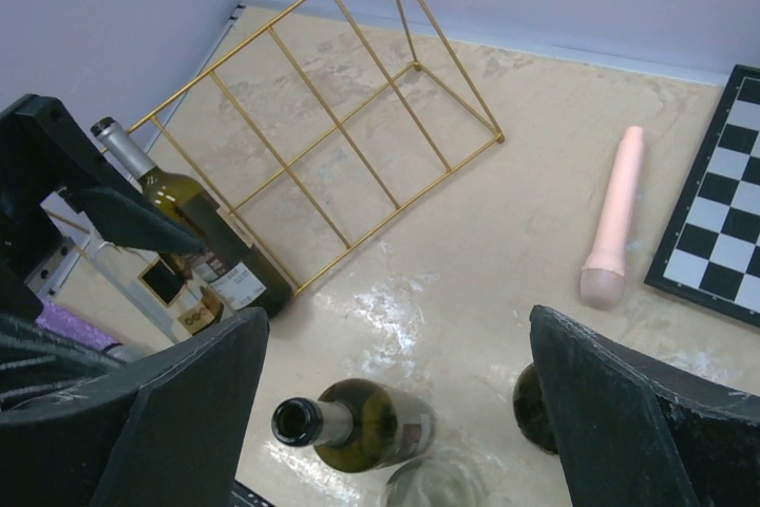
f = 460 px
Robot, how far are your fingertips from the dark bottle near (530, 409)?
220 mm
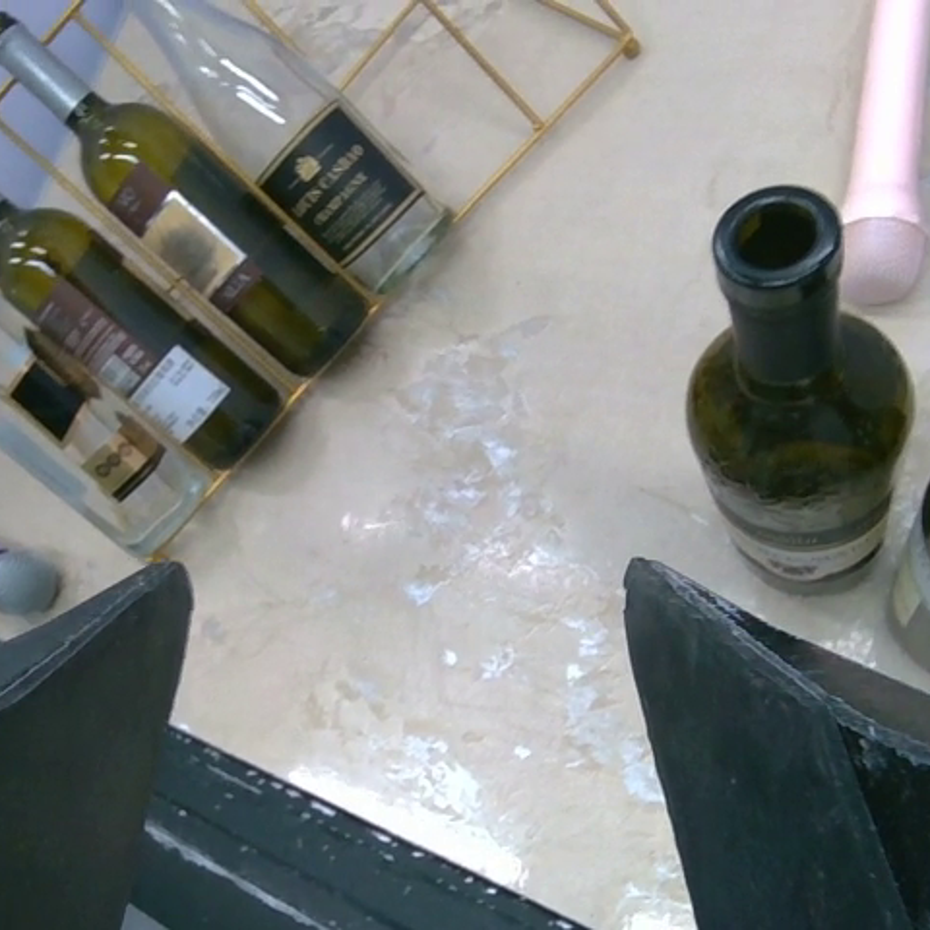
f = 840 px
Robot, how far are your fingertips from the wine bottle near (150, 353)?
444 mm
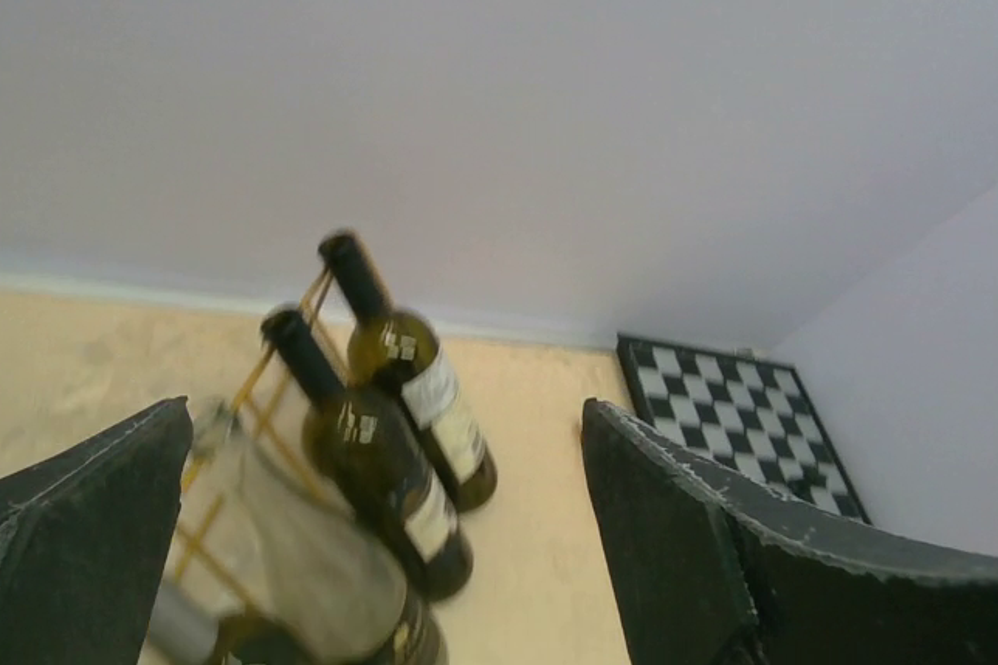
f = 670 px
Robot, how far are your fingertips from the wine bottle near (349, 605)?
319 mm
